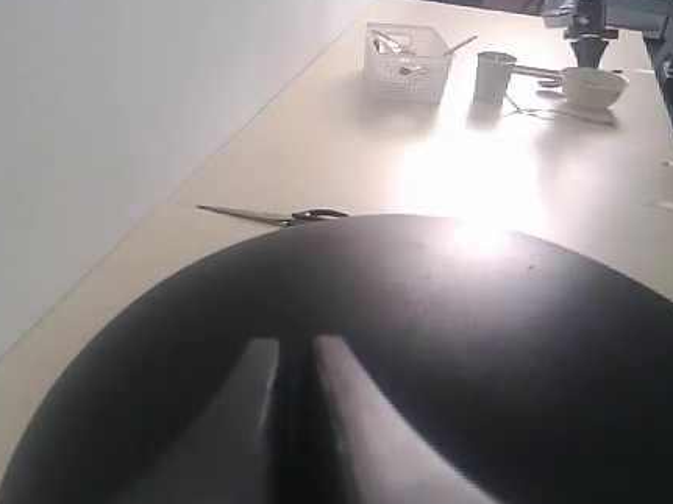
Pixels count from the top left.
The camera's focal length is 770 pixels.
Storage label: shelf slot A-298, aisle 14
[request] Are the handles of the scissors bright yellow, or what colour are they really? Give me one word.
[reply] Black
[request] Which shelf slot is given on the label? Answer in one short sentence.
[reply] The shelf slot is A-298.
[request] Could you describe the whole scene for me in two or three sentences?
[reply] A large, dark, rounded surface fills the front of the view, with blurry gripper fingers at the bottom edge. Behind it is a pale tabletop beside a white wall, with scissors, a perforated basket holding utensils, a grey cup and a light-coloured bowl. Bright light reflects off the table, and part of a machine is visible at the top right.
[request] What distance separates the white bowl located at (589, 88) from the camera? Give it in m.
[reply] 1.25 meters
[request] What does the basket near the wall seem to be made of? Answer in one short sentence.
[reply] It seems to be made of plastic.
